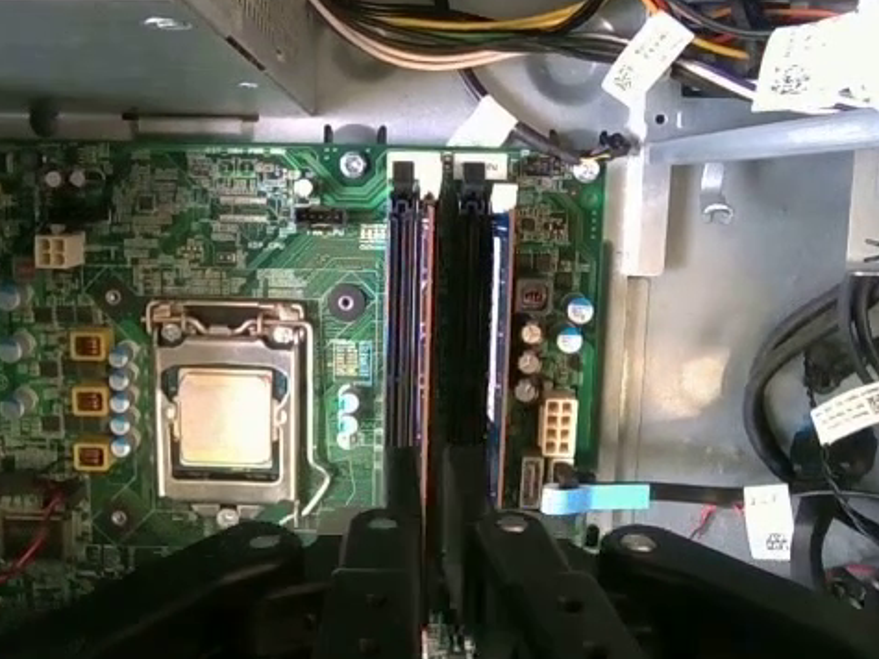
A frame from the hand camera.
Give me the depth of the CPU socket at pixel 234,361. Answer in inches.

9.1 in

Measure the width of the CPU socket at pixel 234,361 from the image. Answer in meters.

0.049 m

